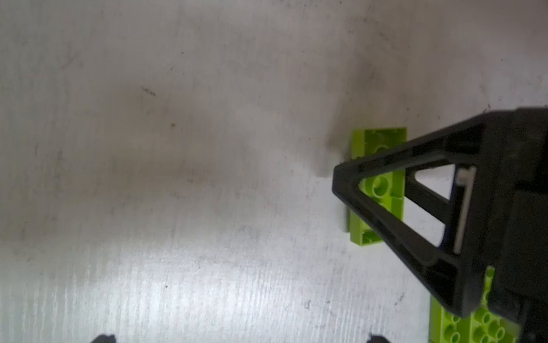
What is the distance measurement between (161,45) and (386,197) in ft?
0.457

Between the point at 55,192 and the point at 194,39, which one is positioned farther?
the point at 194,39

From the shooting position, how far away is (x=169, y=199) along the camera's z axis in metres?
0.139

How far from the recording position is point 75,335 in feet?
0.410

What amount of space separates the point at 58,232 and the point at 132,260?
34 mm

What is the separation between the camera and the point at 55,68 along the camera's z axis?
114mm

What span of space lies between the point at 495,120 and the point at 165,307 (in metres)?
0.159

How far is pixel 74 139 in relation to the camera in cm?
11.9

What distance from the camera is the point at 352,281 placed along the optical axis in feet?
0.632

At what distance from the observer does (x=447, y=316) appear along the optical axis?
0.727ft

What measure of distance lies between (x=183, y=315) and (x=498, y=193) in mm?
145

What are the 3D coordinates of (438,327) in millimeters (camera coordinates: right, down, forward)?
(118, 107, 222)

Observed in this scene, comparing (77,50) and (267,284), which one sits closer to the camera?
(77,50)

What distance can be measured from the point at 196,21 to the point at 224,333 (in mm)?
153

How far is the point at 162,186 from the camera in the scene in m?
0.137

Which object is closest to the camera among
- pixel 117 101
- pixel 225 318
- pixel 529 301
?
pixel 529 301

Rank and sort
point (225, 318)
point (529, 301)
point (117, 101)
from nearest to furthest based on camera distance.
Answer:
point (529, 301), point (117, 101), point (225, 318)

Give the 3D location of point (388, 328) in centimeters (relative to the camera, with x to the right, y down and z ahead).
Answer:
(8.0, 10.4, 21.2)

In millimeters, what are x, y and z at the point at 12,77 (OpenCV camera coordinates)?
(-106, -36, 108)

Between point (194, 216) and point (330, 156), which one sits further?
point (330, 156)

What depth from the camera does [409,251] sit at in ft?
0.433

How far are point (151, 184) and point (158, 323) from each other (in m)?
0.068

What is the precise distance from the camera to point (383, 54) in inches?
7.30
